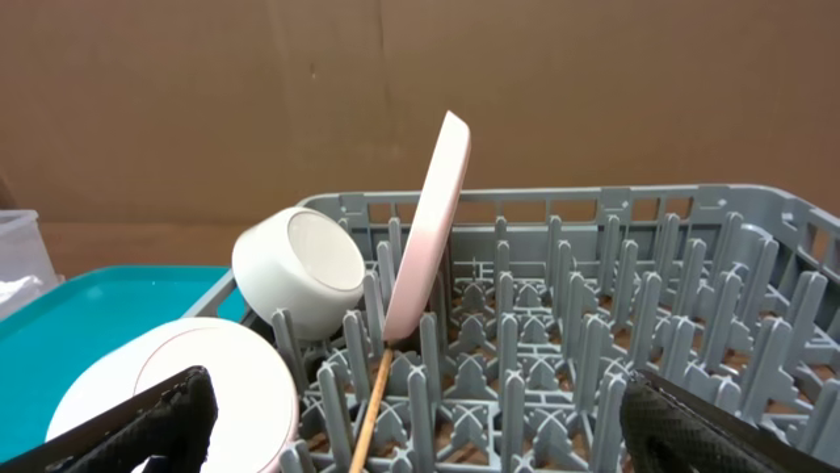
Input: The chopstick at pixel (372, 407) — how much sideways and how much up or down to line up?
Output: left 1.2 inches / down 6.3 inches
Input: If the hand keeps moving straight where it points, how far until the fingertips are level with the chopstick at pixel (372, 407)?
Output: 5.7 inches
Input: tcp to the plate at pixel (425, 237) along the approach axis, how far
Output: 6.5 inches
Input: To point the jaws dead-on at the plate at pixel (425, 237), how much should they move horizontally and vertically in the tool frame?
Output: right 0.2 inches / down 1.5 inches
